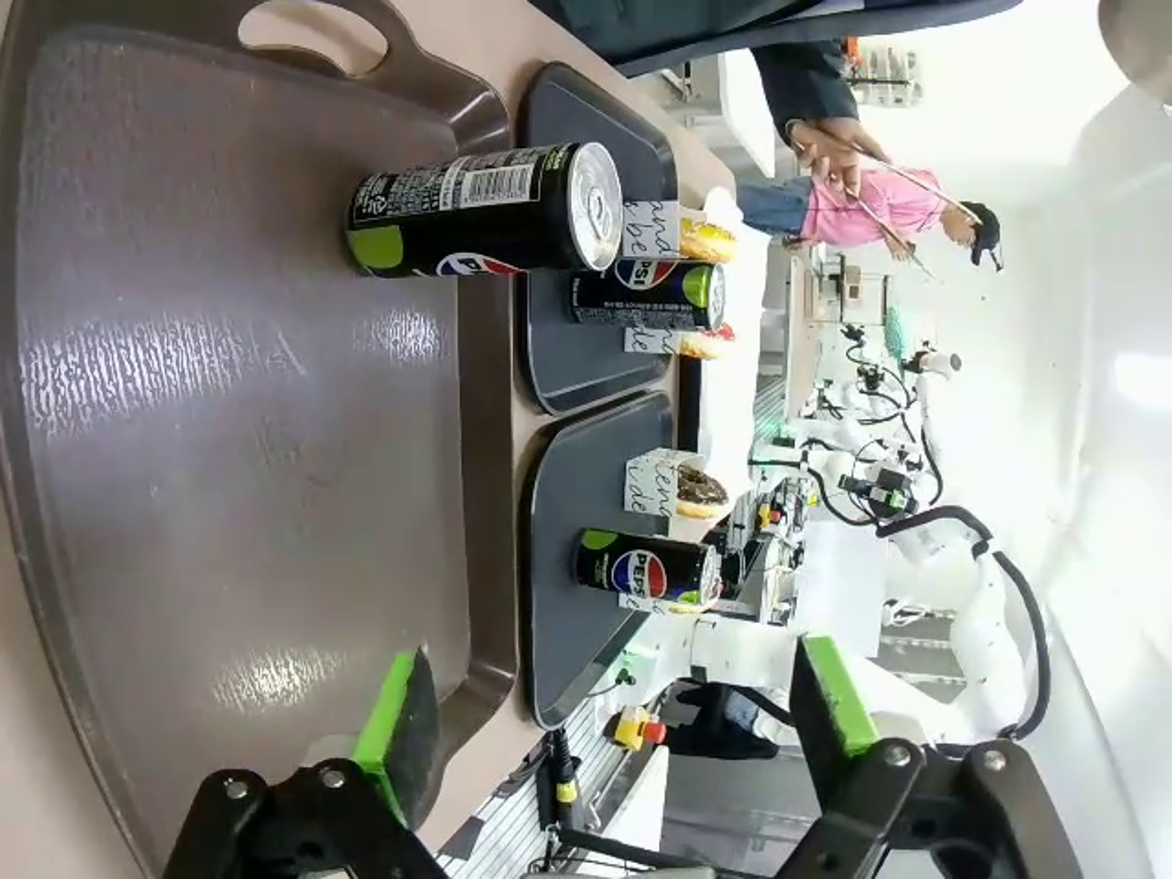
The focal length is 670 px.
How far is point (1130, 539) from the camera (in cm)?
241.3
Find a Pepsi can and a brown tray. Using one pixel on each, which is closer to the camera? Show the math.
Pepsi can: at (641, 566), depth ≈ 53.1 cm
Brown tray: at (259, 440), depth ≈ 25.2 cm
Depths: 25.2 < 53.1
Closer: brown tray
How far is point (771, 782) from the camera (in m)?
3.076
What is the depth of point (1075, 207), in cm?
301.4
